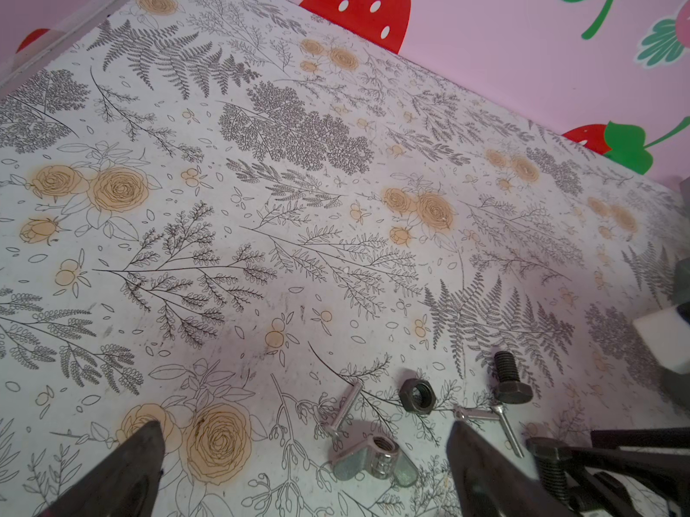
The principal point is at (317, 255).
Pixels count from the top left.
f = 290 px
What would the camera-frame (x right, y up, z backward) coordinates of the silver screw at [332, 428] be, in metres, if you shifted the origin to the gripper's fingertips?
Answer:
(0.014, -0.043, -0.085)
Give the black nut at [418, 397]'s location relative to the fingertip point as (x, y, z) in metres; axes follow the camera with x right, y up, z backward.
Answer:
(0.077, -0.036, -0.110)
